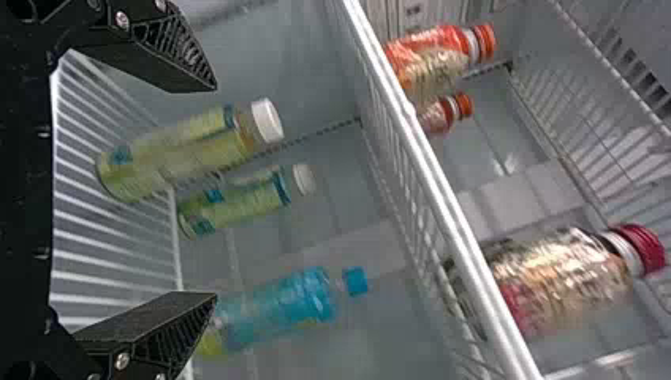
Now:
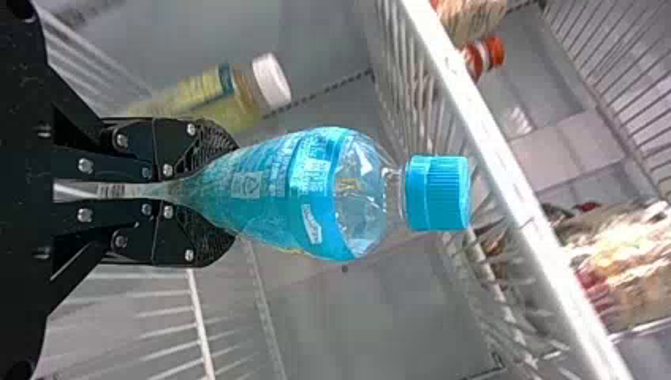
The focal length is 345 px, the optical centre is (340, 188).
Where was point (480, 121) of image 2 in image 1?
[425, 156]
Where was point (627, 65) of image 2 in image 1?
[578, 122]
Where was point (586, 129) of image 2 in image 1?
[550, 176]
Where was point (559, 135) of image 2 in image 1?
[526, 181]
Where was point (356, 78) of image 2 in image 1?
[347, 123]
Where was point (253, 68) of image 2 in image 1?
[252, 110]
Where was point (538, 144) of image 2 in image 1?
[508, 189]
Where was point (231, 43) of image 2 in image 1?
[236, 88]
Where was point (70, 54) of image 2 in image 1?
[97, 91]
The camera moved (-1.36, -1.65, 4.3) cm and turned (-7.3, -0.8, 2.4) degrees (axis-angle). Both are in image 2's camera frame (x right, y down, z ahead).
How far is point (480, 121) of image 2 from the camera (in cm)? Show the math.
Match in image 1: (425, 156)
Lens distortion: small
Without the rotation = (425, 156) rotated by (7.3, 0.8, -2.4) degrees = (430, 107)
Shift in x = 430 - 480 = -50 px
Pixels from centre = 430 - 340 = 90 px
Depth = (focal length * move right - pixels from centre * move ahead) / shift = (345 * (-1.36) - 90 * 4.3) / (-50) = (-469.2 - 387) / (-50) = -856.2 / (-50) = 17.1 cm
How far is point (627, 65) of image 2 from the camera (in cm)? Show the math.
Match in image 1: (578, 122)
Lens distortion: small
Without the rotation = (578, 122) rotated by (7.3, 0.8, -2.4) degrees = (590, 63)
Shift in x = 590 - 627 = -37 px
Pixels from centre = 590 - 340 = 250 px
Depth = (focal length * move right - pixels from centre * move ahead) / shift = (345 * (-1.36) - 250 * 4.3) / (-37) = (-469.2 - 1075) / (-37) = -1544.2 / (-37) = 41.7 cm
